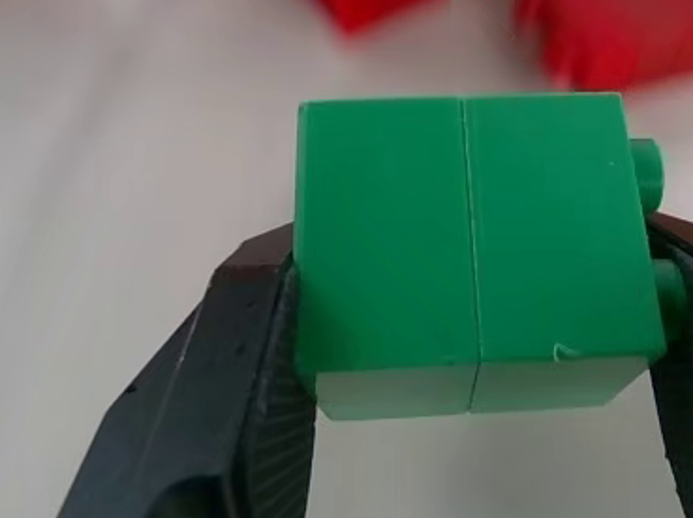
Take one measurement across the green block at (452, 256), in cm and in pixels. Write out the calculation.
True size ≈ 3.7 cm
Endpoints: (298, 261), (647, 250)
Size in the image = √((647 − 298)² + (261 − 250)²) = 349 px
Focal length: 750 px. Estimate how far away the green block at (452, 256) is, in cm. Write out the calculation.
Depth = focal length × true size / size in the image = 750 × 3.7 / 349 = 8.0 cm
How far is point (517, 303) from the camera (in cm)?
7.7
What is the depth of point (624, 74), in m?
0.150
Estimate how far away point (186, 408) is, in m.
0.061
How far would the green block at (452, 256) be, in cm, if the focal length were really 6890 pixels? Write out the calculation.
Depth = focal length × true size / size in the image = 6890 × 3.7 / 349 = 73.0 cm
